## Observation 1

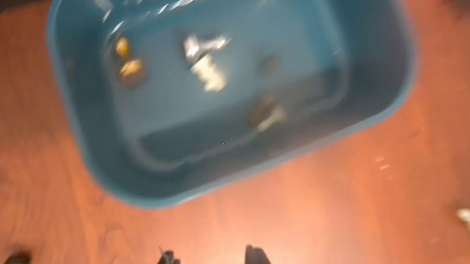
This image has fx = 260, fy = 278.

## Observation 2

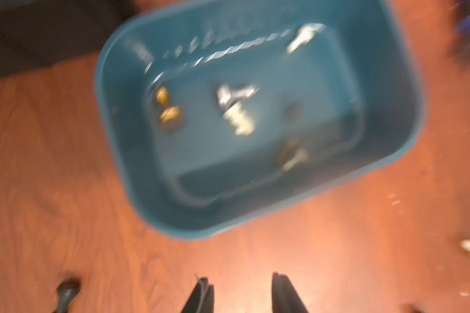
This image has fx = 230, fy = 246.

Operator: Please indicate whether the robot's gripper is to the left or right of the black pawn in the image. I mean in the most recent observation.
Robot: Right.
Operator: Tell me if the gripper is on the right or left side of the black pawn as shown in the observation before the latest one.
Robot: Right.
